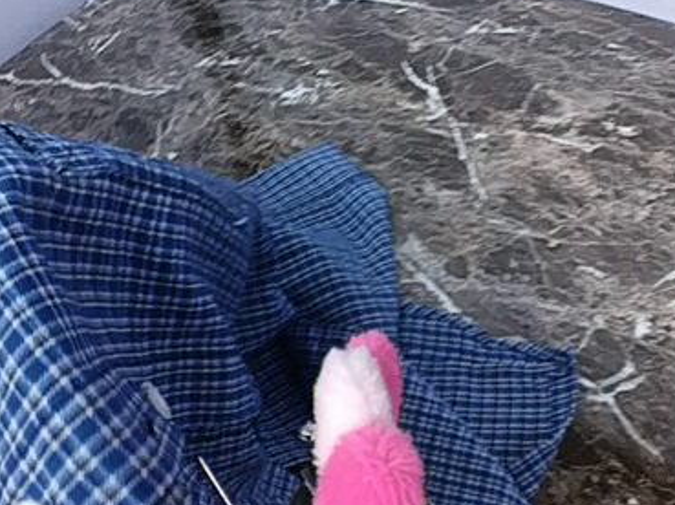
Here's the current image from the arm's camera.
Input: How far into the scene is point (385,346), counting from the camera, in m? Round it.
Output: About 0.10 metres.
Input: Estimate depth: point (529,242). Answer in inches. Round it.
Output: About 15 inches.
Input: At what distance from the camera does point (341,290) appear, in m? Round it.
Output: About 0.34 metres.
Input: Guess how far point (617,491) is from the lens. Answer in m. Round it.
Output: About 0.27 metres.
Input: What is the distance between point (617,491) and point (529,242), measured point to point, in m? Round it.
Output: About 0.16 metres.
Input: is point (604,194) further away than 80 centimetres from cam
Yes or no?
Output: No.
